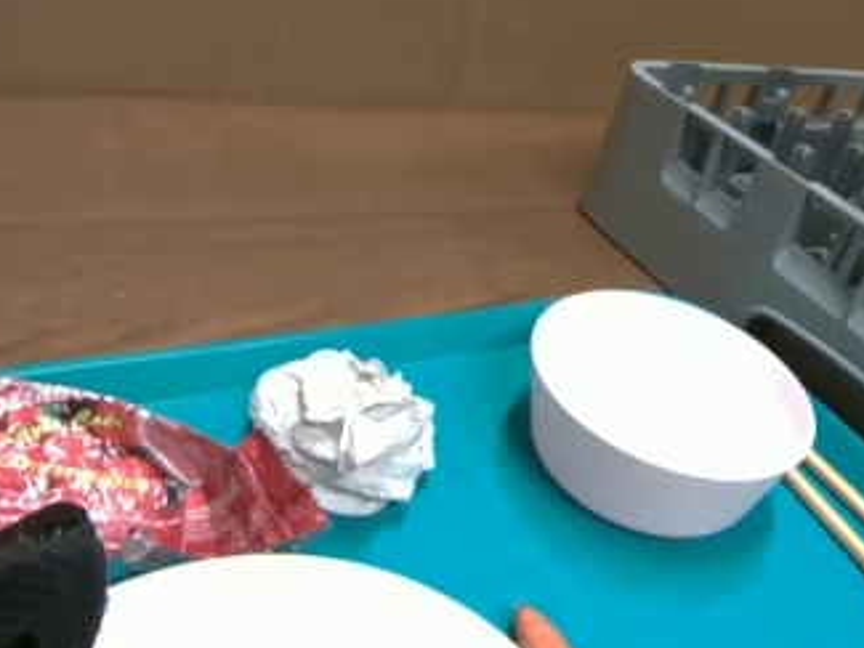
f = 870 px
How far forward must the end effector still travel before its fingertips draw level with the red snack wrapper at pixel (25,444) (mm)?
152 mm

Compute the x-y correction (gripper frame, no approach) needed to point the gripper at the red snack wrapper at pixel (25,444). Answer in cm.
15.8 cm to the left, then 10.9 cm down

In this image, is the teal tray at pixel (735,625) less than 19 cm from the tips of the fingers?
No

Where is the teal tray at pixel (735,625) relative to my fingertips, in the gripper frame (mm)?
82 mm to the right, then 189 mm down, then 149 mm forward

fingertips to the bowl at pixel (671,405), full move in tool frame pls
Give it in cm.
6.6 cm to the right, then 14.3 cm down, then 22.0 cm forward

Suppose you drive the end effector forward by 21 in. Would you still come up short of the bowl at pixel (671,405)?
No

